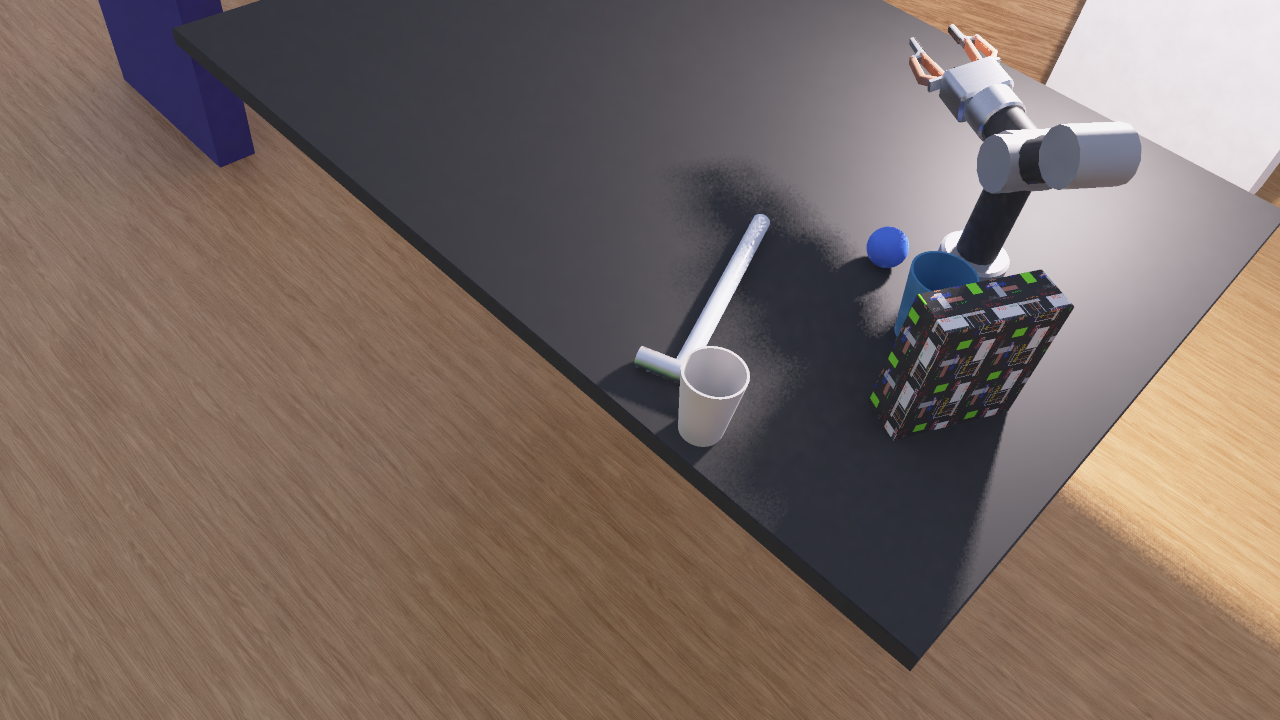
the box at (967, 352) z distance from camera	104 cm
the spot at (636, 329) z distance from camera	121 cm
depth reading for the spot at (718, 439)	110 cm
farther one between the cup at (714, 380) and the ball at (887, 247)	The ball
viewer distance to the spot at (1010, 347)	107 cm
the spot at (955, 271) depth value	121 cm
